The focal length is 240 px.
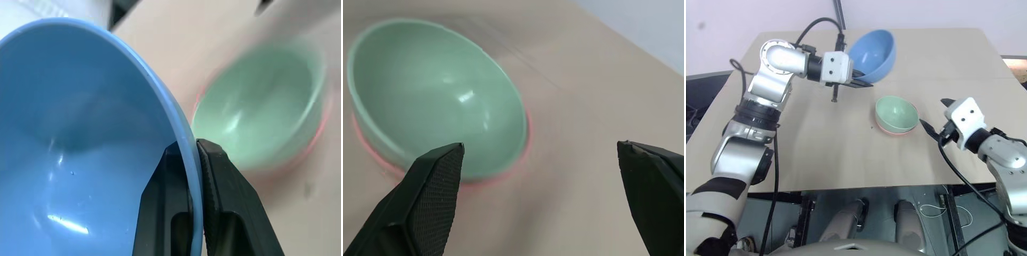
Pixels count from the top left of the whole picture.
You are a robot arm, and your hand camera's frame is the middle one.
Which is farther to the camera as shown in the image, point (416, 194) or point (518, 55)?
point (518, 55)

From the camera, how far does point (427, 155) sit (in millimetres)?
82

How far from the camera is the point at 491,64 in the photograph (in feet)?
0.807

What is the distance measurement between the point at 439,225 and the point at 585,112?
1.062 ft

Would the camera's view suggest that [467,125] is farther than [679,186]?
Yes

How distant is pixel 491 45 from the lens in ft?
1.254

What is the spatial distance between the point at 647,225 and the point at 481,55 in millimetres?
211

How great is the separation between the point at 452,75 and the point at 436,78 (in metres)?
0.016

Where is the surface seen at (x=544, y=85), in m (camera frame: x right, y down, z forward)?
(0.047, -0.065, 0.368)

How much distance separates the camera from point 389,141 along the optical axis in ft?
0.506

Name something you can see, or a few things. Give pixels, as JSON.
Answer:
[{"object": "small round salmon-pink plastic bowl", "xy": [520, 153]}]

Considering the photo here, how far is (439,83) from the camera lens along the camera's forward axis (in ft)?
0.776

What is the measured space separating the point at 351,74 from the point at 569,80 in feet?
1.066

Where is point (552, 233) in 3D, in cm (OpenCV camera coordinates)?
(3.6, 9.6, 21.8)

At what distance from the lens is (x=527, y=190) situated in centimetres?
23.5

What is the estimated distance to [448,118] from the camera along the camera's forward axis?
0.759 feet

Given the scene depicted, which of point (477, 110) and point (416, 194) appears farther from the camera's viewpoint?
point (477, 110)

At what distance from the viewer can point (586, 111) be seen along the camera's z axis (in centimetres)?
36.7
